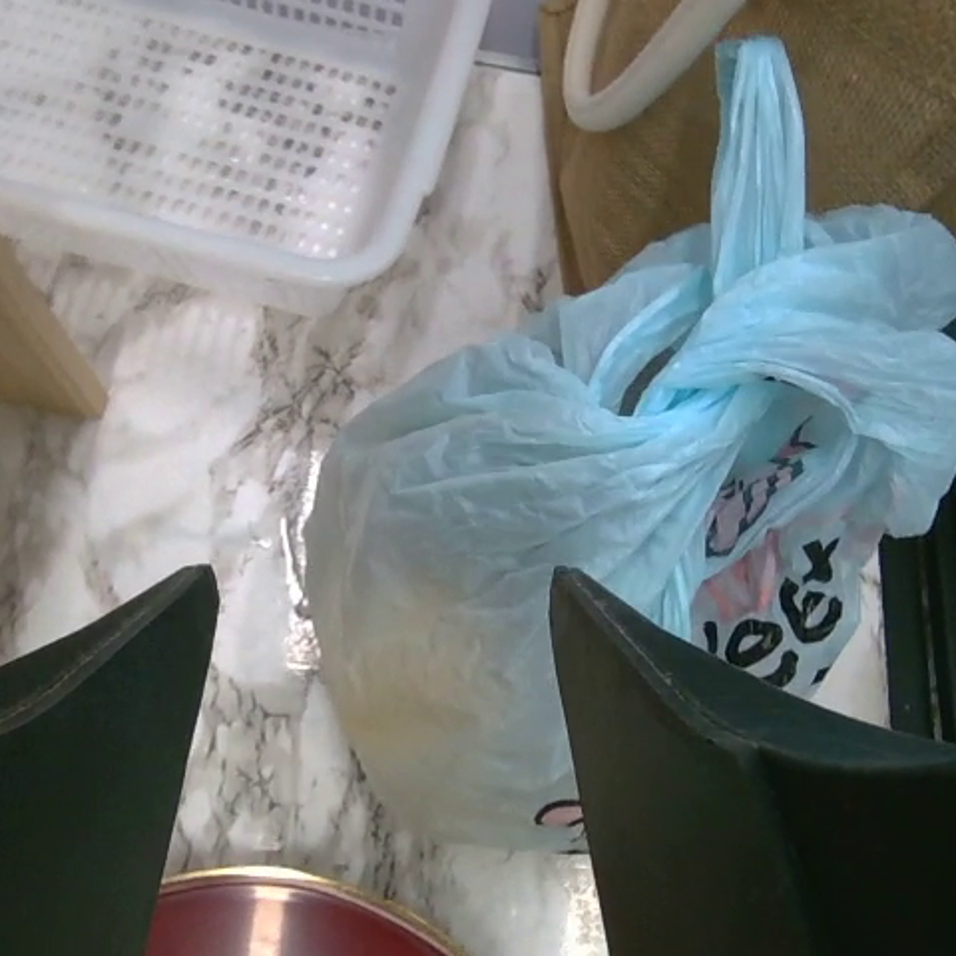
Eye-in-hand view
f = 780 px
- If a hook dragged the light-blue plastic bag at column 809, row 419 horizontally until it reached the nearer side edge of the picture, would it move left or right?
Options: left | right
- right
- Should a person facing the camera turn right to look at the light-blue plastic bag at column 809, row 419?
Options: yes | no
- no
